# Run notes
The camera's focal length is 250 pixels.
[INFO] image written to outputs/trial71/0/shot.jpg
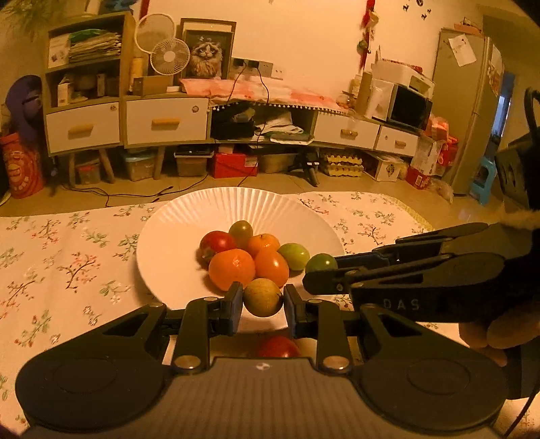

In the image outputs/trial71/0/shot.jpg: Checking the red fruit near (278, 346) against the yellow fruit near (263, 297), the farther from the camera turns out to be the red fruit.
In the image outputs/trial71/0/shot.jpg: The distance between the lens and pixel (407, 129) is 1.425 m.
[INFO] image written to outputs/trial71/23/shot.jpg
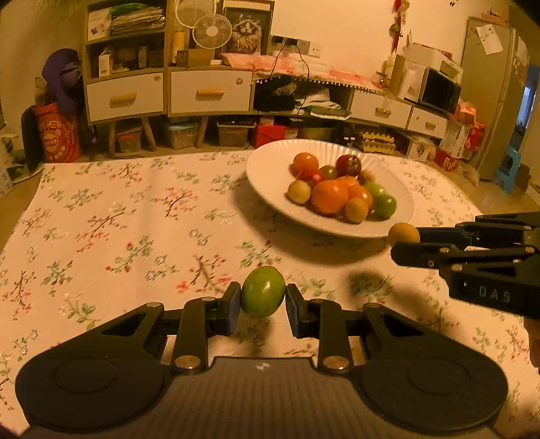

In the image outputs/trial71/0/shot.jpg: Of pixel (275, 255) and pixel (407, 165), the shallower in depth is pixel (275, 255).
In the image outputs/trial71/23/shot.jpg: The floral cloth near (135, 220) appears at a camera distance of 0.250 m.
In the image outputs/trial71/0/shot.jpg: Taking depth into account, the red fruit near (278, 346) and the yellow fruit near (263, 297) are 0.057 m apart.
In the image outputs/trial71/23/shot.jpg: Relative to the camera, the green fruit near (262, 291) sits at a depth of 0.143 m.
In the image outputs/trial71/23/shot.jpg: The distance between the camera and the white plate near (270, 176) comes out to 0.302 m.
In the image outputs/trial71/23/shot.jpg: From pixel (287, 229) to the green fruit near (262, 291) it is 0.132 m.
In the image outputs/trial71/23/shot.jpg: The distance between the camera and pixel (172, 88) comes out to 0.921 m.
